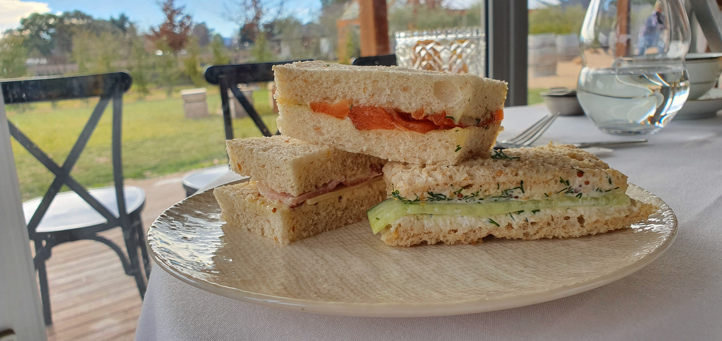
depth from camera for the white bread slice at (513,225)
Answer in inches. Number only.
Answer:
9.1
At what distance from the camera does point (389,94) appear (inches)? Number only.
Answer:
11.0
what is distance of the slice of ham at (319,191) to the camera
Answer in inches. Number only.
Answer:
10.9
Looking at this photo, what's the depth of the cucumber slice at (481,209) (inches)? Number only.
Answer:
9.3
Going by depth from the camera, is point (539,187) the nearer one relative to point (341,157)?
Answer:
Yes.
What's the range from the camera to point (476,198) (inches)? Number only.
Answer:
9.4
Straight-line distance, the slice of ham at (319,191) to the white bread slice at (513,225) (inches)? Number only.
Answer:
3.5
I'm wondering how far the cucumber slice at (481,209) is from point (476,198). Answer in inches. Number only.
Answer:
0.2
